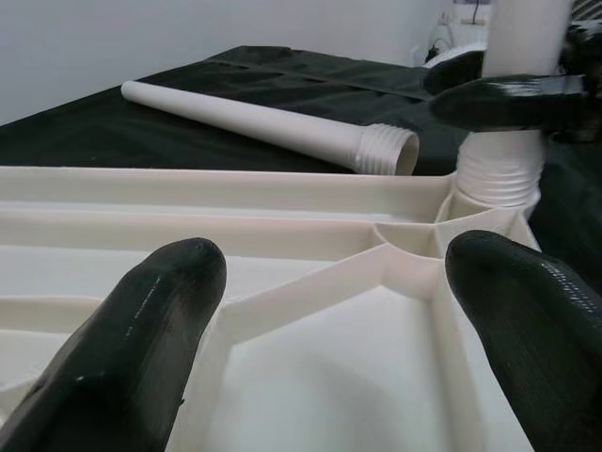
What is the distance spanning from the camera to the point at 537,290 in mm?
68

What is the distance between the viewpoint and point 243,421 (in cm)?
14.4

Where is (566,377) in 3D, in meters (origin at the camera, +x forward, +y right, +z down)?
(0.061, 0.044, 0.024)

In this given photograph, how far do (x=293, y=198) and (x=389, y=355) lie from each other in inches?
4.91

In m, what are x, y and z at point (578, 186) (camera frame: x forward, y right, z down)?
(0.286, 0.219, -0.033)

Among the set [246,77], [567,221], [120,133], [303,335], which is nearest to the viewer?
[303,335]

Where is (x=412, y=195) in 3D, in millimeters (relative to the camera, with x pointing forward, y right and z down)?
(246, 75, -22)

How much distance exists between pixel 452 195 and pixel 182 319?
202 mm

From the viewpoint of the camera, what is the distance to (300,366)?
6.38 inches

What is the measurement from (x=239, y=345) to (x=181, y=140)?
24.5 cm

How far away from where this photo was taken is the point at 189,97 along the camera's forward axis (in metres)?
0.38

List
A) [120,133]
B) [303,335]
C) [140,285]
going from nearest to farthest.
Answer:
[140,285] < [303,335] < [120,133]

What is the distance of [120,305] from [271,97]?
436mm

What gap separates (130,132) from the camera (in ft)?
1.23

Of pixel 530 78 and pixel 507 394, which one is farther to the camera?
pixel 530 78

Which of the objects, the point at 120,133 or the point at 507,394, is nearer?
the point at 507,394

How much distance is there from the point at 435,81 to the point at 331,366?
0.17m

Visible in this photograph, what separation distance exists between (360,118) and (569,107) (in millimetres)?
251

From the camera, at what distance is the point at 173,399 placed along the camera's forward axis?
72mm

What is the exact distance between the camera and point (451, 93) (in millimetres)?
189

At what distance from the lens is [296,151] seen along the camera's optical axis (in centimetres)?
31.4

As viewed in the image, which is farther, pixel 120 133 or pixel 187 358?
pixel 120 133

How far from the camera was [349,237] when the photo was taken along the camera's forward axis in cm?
20.5
